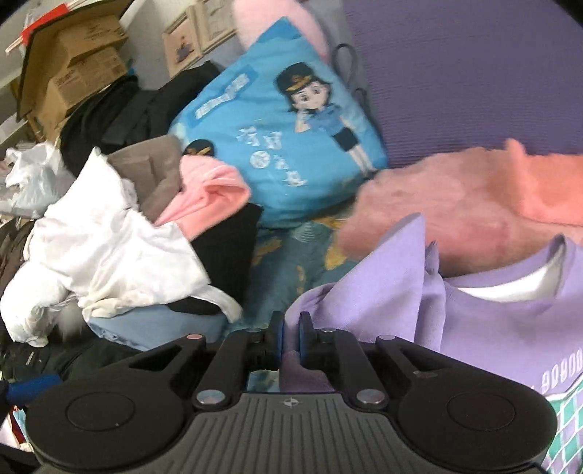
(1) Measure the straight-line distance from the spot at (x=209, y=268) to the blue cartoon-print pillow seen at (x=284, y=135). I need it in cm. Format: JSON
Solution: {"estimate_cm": 26.5}
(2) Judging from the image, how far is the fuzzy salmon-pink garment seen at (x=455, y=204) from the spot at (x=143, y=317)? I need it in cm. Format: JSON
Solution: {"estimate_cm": 43.4}
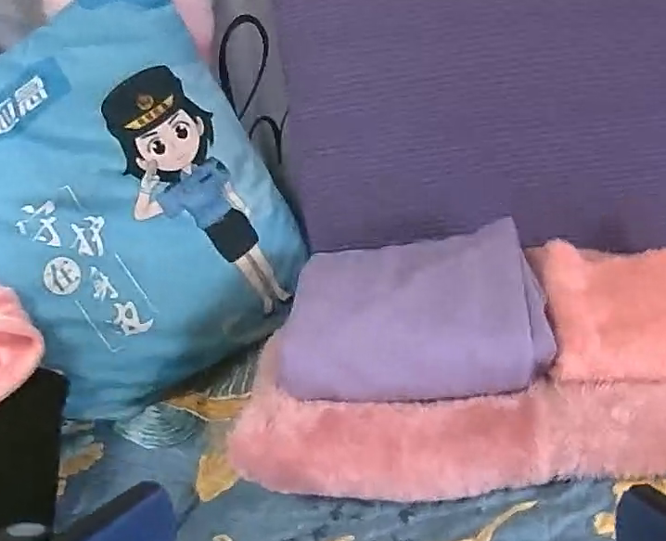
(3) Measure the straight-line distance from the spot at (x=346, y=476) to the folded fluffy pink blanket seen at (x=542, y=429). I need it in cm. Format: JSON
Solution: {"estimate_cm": 12.7}
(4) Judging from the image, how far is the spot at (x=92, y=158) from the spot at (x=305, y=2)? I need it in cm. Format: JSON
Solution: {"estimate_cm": 24.1}
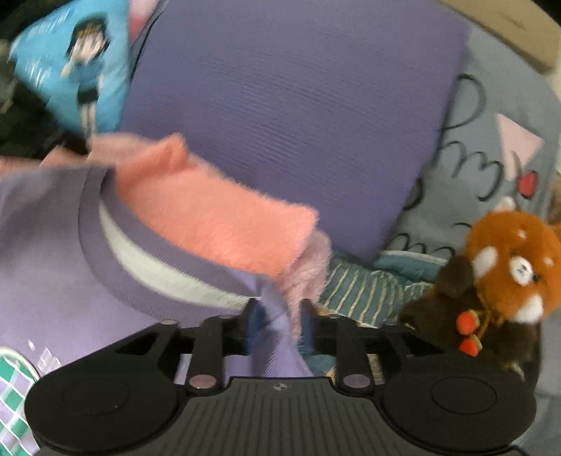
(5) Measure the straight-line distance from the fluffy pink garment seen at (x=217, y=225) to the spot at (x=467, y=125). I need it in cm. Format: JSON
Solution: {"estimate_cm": 37.2}
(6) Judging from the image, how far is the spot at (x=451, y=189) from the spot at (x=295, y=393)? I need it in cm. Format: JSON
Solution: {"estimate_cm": 38.3}
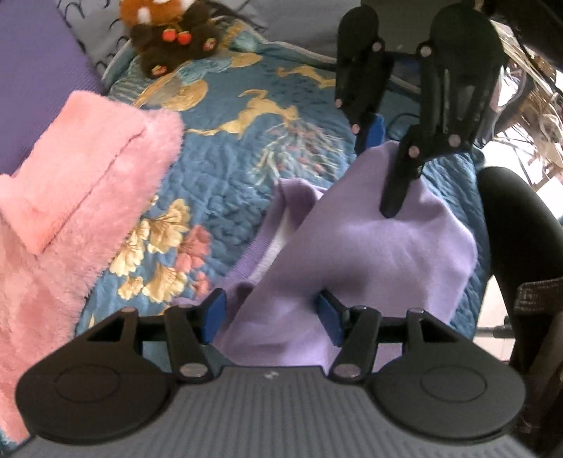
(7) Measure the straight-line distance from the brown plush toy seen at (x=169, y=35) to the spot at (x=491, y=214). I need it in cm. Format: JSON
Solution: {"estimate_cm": 55.9}
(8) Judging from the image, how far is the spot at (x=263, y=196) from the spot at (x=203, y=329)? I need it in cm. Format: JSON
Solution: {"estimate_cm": 17.2}
